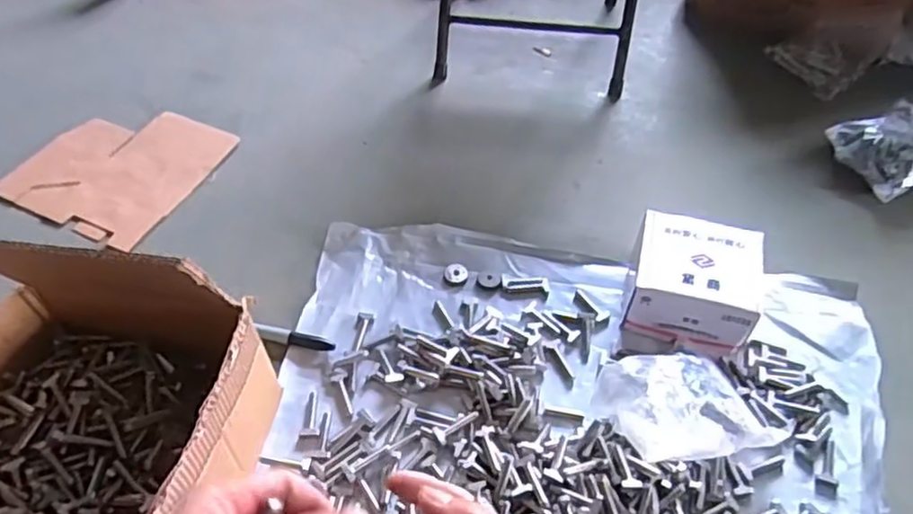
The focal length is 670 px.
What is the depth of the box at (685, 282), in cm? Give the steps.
Endpoints: (634, 271), (764, 295)
Physical size ≈ 16.3 cm
Size in pixels = √((764 - 634)² + (295 - 271)²) = 132 px
Distance = focal length × physical size / size in pixels = 670 × 16.3 / 132 = 82.7 cm
